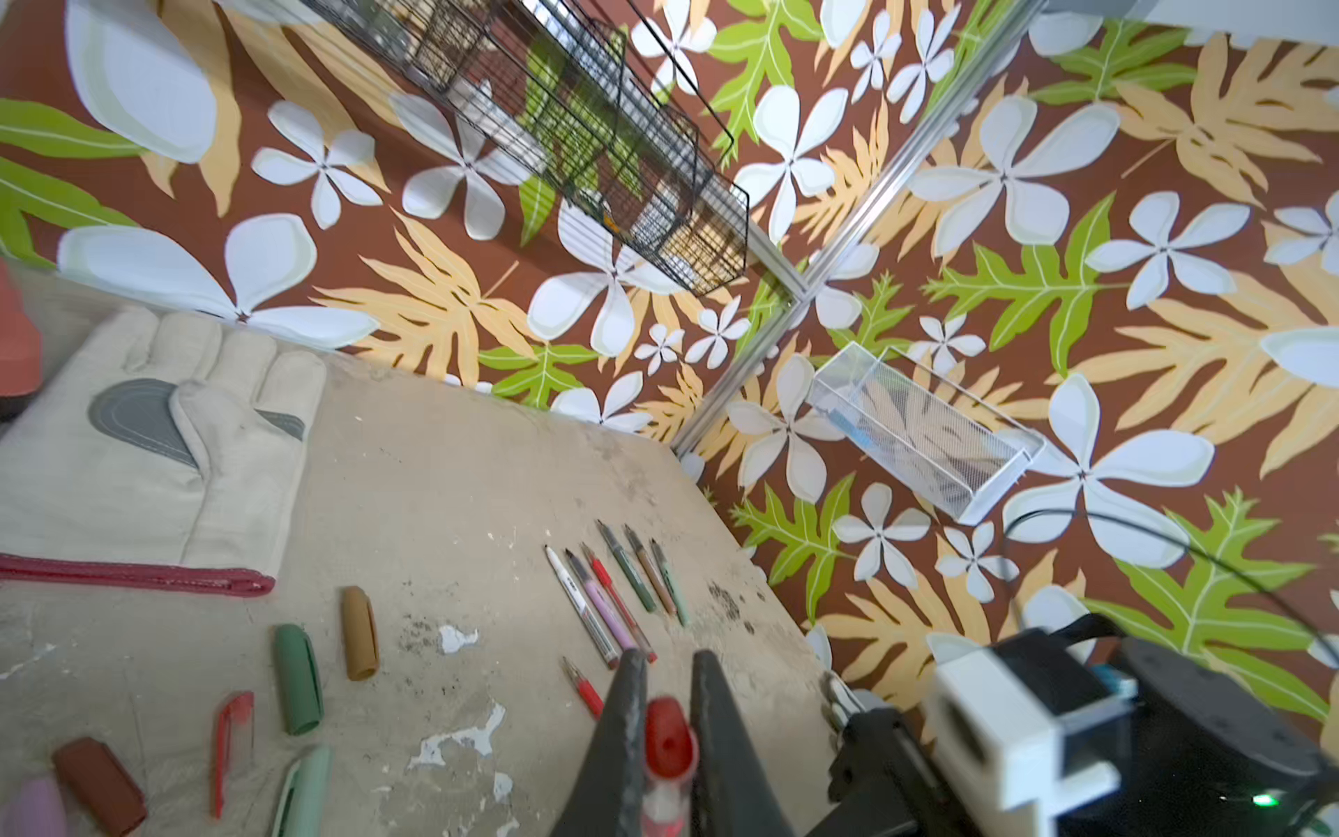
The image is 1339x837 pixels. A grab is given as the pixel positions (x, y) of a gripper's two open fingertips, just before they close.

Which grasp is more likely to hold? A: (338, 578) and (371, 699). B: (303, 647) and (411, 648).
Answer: A

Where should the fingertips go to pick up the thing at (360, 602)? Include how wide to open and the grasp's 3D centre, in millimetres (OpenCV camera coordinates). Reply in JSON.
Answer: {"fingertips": [[354, 579], [363, 700]], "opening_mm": 80, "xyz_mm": [-198, 133, 302]}

